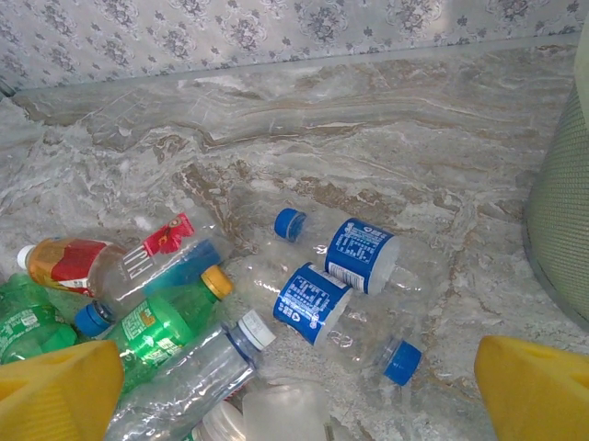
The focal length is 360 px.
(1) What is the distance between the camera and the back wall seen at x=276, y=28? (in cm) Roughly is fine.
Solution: Its depth is about 50 centimeters.
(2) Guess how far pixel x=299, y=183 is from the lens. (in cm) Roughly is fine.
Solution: 40 centimeters or so.
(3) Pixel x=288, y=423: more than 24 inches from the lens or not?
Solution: No.
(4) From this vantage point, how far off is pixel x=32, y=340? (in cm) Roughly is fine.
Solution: 33 centimeters or so.
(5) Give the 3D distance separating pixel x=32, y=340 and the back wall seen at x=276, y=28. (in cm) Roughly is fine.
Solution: Somewhere around 47 centimeters.
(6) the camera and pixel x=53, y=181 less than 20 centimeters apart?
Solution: No.
